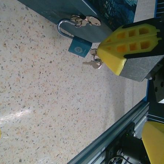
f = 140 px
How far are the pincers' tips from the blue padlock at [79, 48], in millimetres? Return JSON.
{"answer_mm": 107}
